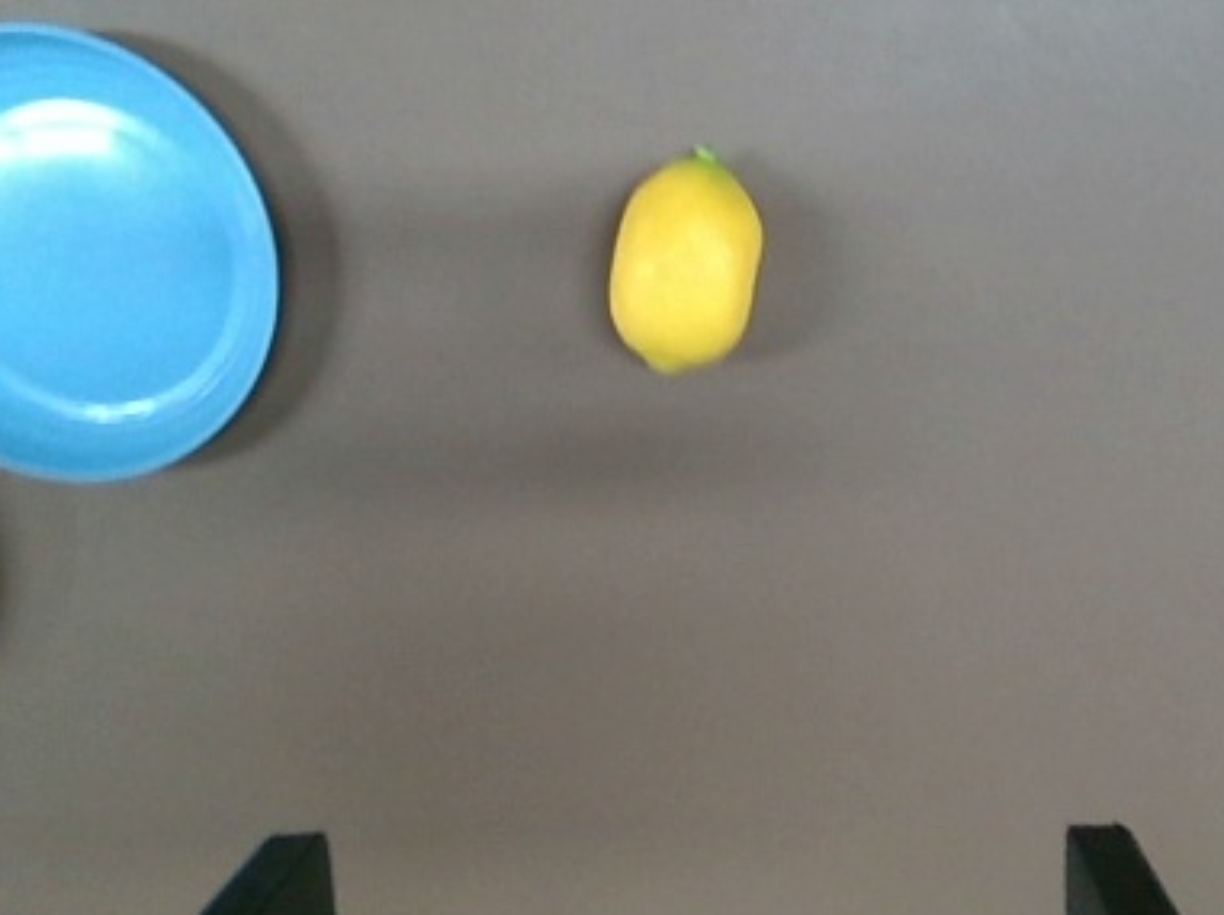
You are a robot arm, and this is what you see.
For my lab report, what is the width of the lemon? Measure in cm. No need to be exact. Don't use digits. six centimetres
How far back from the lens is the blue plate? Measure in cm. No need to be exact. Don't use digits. fifty-six centimetres
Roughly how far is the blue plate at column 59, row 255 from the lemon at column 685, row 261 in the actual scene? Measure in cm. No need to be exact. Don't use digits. thirty centimetres
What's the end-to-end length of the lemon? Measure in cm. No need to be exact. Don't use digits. nine centimetres
